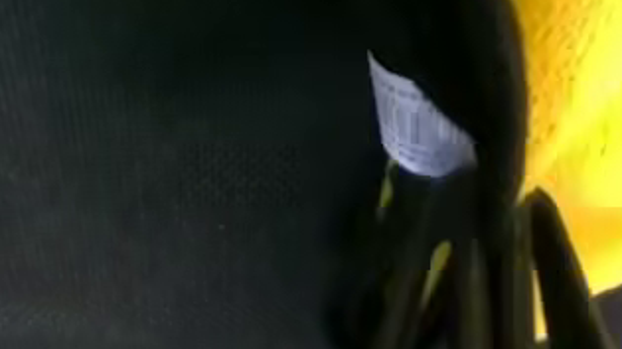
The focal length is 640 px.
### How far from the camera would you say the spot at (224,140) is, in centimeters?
approximately 12.2 centimeters

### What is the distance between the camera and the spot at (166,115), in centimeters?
approximately 11.7 centimeters

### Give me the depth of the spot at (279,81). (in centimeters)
approximately 11.9 centimeters

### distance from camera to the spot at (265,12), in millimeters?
approximately 113 millimeters

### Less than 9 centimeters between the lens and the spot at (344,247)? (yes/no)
no

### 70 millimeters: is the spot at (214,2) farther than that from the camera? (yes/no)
yes

